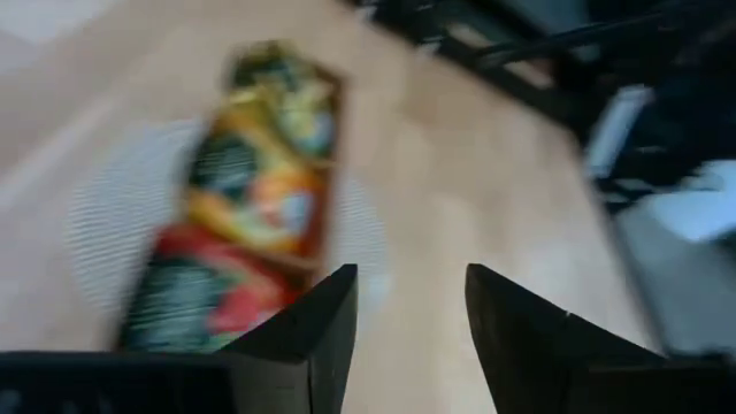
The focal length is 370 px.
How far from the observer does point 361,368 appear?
0.23 m

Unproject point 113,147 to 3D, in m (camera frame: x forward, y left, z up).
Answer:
(0.237, 0.165, 0.040)

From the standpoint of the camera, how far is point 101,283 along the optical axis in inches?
7.45

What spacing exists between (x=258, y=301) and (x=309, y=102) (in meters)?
0.14

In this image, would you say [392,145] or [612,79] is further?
[612,79]

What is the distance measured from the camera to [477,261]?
34.1cm

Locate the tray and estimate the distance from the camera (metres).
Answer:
[335,104], 0.285 metres

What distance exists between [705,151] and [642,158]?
96mm

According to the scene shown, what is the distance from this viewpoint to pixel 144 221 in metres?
0.22

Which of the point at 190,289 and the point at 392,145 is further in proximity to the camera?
the point at 392,145

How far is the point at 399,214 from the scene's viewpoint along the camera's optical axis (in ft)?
1.07

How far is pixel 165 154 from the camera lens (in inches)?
9.74

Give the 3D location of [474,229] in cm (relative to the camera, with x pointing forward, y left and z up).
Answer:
(36.6, -10.1, -1.8)

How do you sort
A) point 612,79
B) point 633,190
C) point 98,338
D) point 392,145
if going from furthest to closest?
point 633,190 → point 612,79 → point 392,145 → point 98,338

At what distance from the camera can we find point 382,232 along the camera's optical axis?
0.986 ft

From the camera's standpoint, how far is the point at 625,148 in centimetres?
70.2

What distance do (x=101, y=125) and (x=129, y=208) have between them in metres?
0.07

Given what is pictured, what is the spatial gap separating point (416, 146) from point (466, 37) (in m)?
0.31
